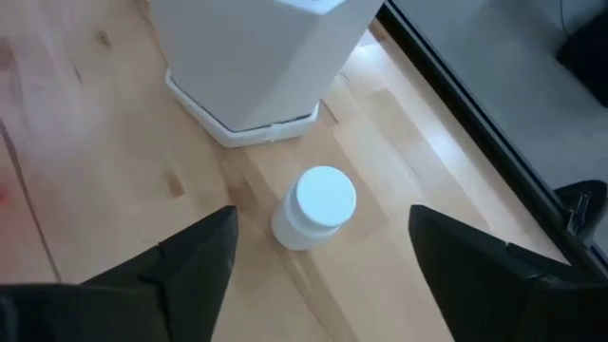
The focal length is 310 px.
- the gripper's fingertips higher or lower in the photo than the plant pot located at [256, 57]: lower
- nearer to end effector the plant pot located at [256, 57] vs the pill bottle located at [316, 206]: the pill bottle
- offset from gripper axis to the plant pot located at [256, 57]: 34 mm to the left, 54 mm up
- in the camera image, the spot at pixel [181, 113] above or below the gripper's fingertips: above
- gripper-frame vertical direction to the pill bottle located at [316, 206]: down
